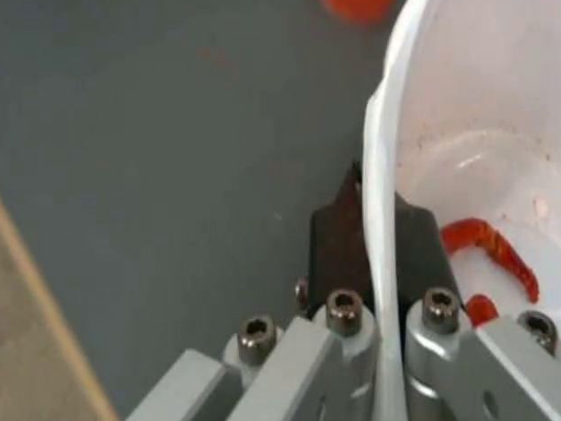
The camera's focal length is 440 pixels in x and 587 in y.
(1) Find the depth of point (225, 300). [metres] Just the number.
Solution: 0.211
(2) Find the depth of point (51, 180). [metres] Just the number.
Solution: 0.225
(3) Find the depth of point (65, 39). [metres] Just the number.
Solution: 0.254
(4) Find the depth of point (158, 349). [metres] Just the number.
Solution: 0.200
